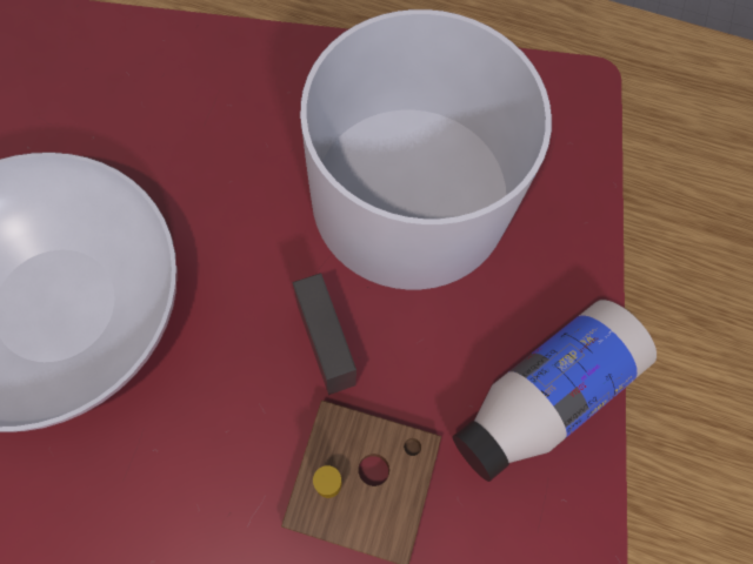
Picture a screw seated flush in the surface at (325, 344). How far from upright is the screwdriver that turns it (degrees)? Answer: 0
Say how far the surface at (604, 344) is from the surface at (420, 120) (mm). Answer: 187
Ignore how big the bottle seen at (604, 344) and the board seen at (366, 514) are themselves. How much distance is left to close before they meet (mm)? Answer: 7
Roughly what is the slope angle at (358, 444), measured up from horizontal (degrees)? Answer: 0
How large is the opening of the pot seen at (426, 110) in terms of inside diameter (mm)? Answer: 122
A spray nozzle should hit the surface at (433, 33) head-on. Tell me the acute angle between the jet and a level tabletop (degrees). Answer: 0
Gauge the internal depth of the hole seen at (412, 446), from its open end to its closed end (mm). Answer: 9
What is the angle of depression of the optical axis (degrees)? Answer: 70
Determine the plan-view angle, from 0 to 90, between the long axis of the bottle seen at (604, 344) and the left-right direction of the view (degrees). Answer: 38
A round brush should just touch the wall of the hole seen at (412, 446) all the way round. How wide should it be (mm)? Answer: 10
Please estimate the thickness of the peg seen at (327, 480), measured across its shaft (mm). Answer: 14
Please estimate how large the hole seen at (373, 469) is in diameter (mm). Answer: 17
